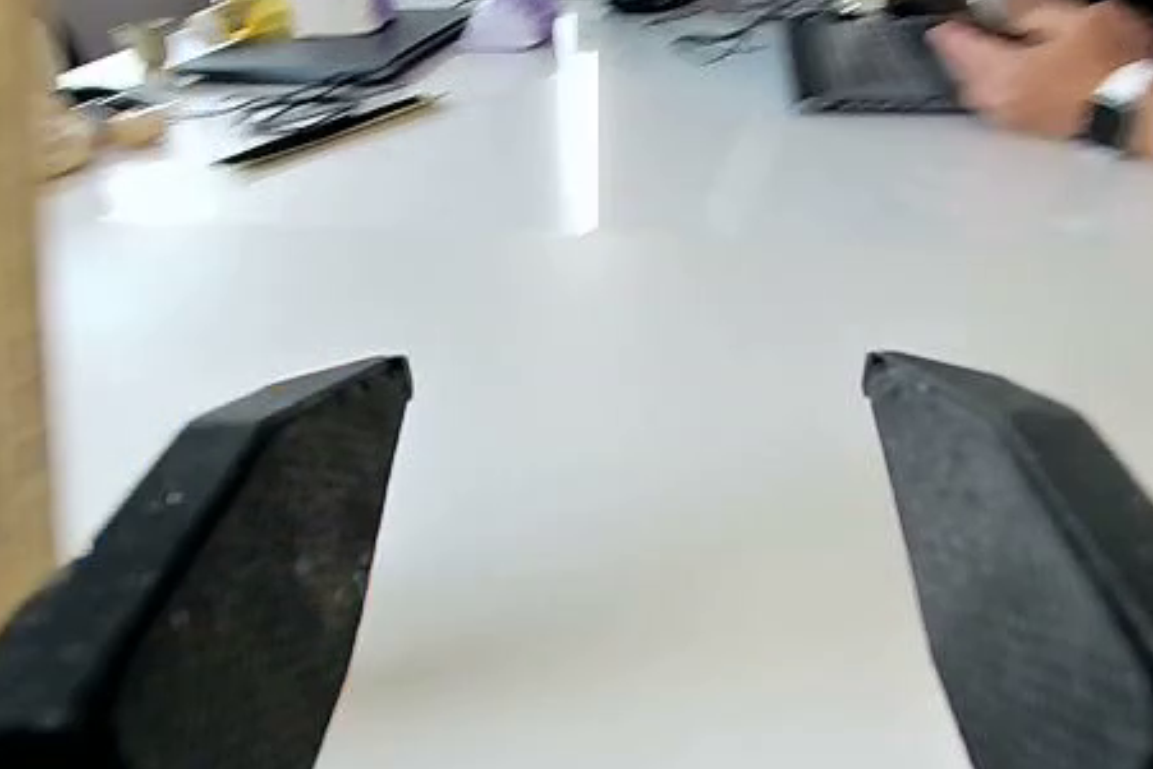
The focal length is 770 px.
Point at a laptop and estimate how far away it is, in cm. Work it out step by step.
Location: (228, 65)
Edges: (213, 81), (461, 32)
Apparent size = sqrt((461 - 213)**2 + (81 - 32)**2) = 253 px
Actual size ~ 24.1 cm
Distance = focal length * actual size / apparent size = 770 * 24.1 / 253 = 73.3 cm
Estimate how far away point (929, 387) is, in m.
0.083
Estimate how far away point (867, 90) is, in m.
0.613
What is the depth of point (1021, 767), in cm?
6.5
